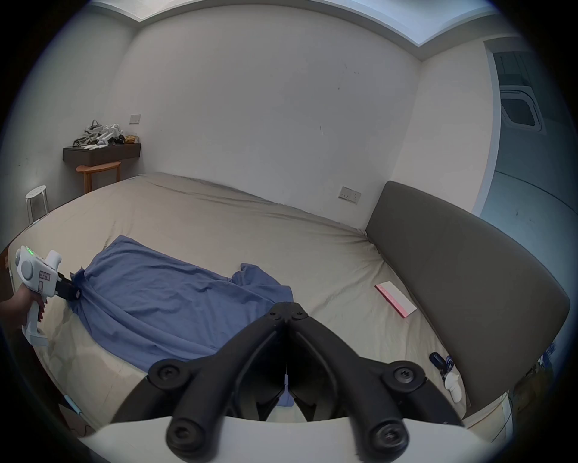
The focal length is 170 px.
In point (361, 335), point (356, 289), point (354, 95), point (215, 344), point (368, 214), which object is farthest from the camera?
point (368, 214)

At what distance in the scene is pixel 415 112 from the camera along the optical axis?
0.94 meters

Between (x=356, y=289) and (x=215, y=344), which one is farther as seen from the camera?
(x=356, y=289)

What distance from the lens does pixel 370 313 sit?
1.783 ft

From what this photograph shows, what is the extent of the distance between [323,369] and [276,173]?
4.306 ft

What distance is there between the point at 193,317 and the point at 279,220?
778 mm

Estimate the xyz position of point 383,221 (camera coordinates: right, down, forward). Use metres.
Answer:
(0.699, -0.077, 1.145)

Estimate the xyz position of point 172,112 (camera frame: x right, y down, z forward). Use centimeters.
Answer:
(-100.2, -102.9, 100.7)

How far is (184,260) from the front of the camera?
0.50 meters

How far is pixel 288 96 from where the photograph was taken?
1010 millimetres

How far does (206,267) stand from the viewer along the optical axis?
0.52m

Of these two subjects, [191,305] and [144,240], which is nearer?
[191,305]

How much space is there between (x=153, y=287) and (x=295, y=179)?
1.16 metres

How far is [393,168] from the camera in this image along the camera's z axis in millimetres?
1205

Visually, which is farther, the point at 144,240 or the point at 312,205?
the point at 312,205

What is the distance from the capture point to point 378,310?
1.856 feet

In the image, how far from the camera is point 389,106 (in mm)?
987

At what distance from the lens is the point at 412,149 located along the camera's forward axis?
0.99 m

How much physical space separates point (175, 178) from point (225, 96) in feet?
2.53

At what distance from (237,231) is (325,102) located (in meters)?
1.12

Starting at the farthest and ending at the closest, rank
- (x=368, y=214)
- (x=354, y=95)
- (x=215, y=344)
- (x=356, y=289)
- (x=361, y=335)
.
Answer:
(x=368, y=214) > (x=354, y=95) > (x=356, y=289) > (x=361, y=335) > (x=215, y=344)

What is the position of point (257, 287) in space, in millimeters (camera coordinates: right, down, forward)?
(-96, 166, 490)

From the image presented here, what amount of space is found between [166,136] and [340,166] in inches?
59.79
